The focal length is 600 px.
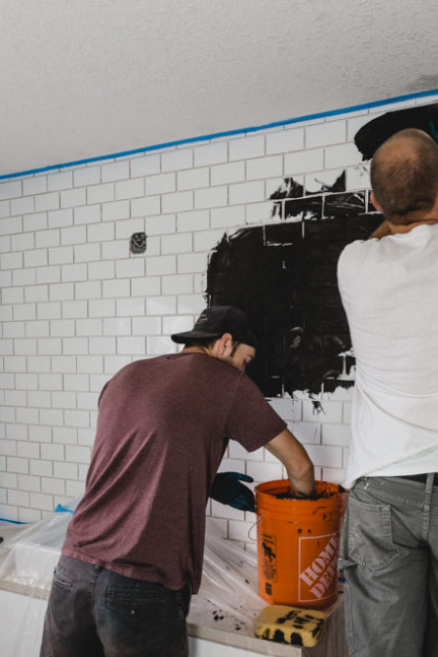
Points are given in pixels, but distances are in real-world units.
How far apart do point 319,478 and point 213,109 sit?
153 centimetres

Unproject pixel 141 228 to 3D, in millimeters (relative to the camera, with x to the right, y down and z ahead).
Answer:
(-359, -459, 2966)

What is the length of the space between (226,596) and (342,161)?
1.75 m

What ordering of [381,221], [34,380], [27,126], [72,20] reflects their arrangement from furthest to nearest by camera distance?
[34,380] > [27,126] > [381,221] > [72,20]

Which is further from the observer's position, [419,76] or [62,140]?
[62,140]

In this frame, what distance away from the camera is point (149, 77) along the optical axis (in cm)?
226

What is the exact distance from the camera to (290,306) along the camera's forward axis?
8.26 feet

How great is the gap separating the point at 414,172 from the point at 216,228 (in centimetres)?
121

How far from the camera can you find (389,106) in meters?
2.35

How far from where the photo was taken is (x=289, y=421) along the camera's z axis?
2.50 m

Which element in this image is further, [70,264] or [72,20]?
[70,264]

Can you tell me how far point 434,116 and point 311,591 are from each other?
1.77m

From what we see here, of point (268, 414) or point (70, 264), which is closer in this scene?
point (268, 414)

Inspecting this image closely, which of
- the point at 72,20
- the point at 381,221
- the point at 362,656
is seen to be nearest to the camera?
the point at 362,656

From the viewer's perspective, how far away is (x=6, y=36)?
2.02 metres

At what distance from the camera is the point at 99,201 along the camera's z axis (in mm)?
3123

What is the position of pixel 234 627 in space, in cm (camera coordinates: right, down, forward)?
(5, 101, 196)

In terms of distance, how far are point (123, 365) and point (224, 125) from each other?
1194mm

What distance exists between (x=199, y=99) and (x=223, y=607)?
6.25 ft

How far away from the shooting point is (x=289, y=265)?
8.32ft

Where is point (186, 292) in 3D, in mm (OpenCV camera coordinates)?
(-145, -154, 2812)

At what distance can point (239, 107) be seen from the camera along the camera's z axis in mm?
2476

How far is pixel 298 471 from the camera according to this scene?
2.04 metres
